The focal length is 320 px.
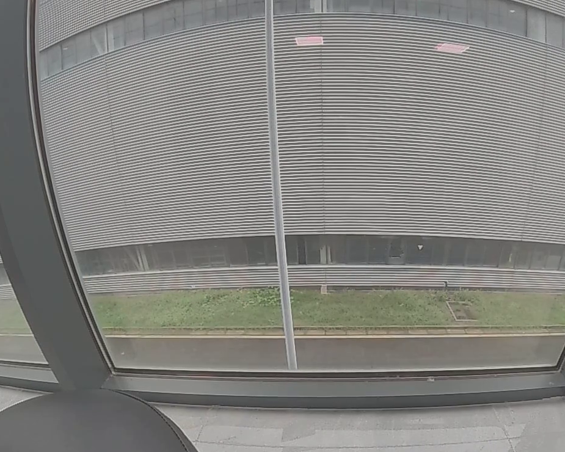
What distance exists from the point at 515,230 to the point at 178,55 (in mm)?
817

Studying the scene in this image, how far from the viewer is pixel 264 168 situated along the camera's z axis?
2.235 feet

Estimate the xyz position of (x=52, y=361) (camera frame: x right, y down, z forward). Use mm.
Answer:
(-620, 302, 699)

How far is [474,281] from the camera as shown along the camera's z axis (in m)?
0.664

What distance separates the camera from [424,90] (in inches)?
23.46

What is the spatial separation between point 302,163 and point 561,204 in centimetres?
60.3

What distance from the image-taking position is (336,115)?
636 millimetres

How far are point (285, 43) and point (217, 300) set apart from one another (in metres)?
0.582

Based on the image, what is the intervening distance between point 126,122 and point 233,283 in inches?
17.25

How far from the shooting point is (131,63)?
26.03 inches

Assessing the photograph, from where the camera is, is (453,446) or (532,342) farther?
(532,342)

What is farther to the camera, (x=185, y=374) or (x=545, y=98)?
(x=185, y=374)

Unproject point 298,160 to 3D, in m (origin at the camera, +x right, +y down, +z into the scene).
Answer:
(0.032, -0.133, 0.668)

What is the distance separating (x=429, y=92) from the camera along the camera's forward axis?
1.953 ft

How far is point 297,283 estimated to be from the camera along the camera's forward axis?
743mm

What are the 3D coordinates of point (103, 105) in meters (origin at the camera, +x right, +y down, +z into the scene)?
(-0.399, -0.284, 0.690)

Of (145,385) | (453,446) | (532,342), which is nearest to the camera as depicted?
(453,446)

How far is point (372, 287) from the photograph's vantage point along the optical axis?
709 mm

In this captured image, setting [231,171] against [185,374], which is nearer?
[231,171]

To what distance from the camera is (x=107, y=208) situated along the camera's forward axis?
2.458 feet

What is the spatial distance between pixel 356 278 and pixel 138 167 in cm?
55.2

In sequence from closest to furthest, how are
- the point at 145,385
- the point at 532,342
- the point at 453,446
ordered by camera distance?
the point at 453,446 → the point at 532,342 → the point at 145,385

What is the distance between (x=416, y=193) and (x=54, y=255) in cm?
87.0
